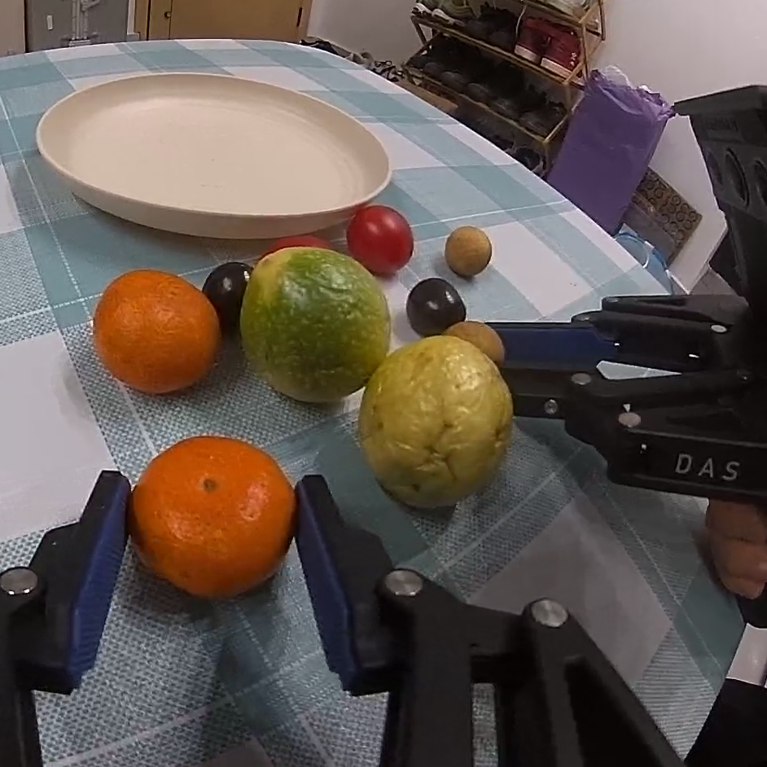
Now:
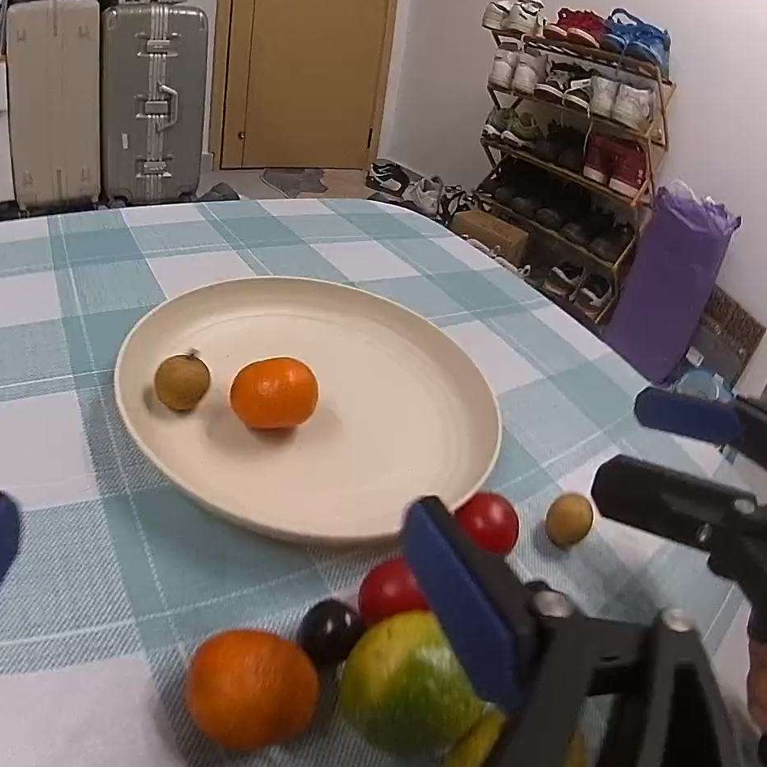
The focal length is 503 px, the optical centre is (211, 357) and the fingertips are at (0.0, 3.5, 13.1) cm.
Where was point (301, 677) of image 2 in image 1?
[204, 315]
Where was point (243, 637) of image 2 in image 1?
[147, 274]
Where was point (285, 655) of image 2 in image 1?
[188, 294]
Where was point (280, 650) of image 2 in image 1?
[183, 289]
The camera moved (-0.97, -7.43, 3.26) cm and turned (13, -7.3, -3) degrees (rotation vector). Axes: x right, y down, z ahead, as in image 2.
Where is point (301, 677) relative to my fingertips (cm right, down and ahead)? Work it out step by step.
Same point in image 1: (204, 315)
Lens distortion: too large to triangulate
Depth ≈ 12.1 cm
Right of the camera ≈ 2.6 cm
Down from the camera ≈ 9.2 cm
From the fingertips = (right, down, depth) - fingertips = (2.6, 9.2, 12.1) - (0.0, 3.5, 13.1) = (2.6, 5.7, -1.0) cm
Between the fingers? no
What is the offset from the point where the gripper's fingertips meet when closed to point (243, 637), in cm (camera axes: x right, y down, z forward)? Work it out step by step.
Same point in image 1: (147, 274)
Lens distortion: too large to triangulate
Depth ≈ 13.3 cm
Right of the camera ≈ 0.9 cm
Down from the camera ≈ 8.3 cm
From the fingertips = (right, down, depth) - fingertips = (0.9, 8.3, 13.3) - (0.0, 3.5, 13.1) = (0.9, 4.8, 0.2) cm
Between the fingers? no
